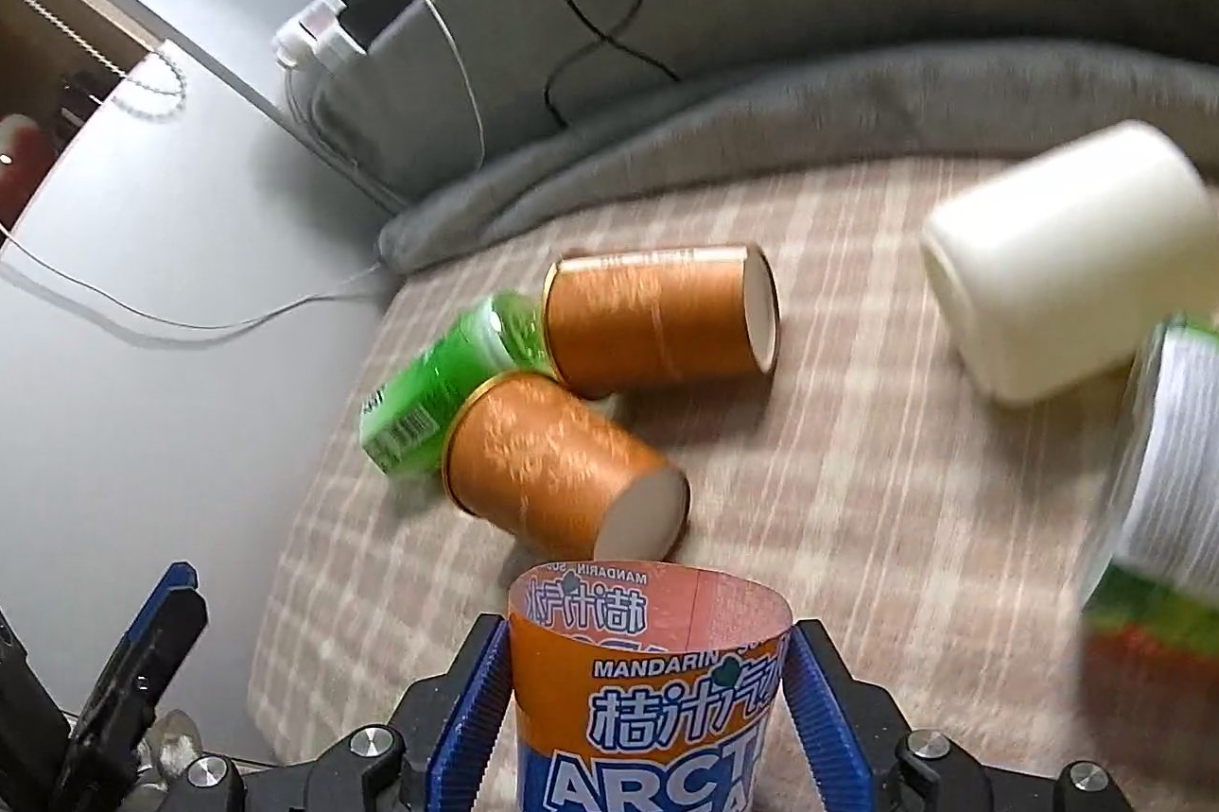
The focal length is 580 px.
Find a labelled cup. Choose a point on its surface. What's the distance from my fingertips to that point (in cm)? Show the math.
Where the fingertips would meet: at (647, 643), depth ≈ 12.9 cm
Labelled cup: at (678, 313), depth ≈ 21.3 cm
Forward = object depth - fingertip depth = 21.3 - 12.9 = 8.4 cm
Right of the fingertips ≈ 1.2 cm
Down from the fingertips ≈ -10.0 cm
Total distance = √(forward² + right² + down²) = √(8.4² + 1.2² + (-10.0)²) = 13.1 cm
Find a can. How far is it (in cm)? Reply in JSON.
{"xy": [647, 671], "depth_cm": 9.4}
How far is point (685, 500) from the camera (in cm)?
22.7
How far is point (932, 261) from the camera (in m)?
0.158
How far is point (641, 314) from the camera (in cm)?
21.8
